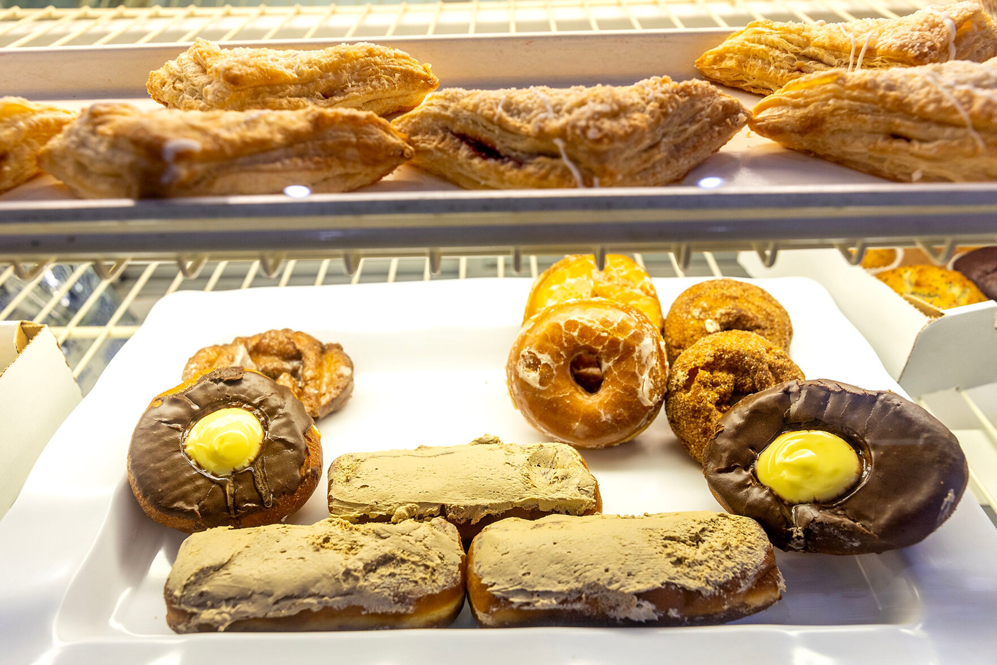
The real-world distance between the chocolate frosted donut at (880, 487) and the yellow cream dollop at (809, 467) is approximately 2.8 cm.
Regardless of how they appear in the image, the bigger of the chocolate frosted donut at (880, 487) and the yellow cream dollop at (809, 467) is the chocolate frosted donut.
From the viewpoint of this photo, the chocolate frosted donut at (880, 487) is 29.9 cm away.
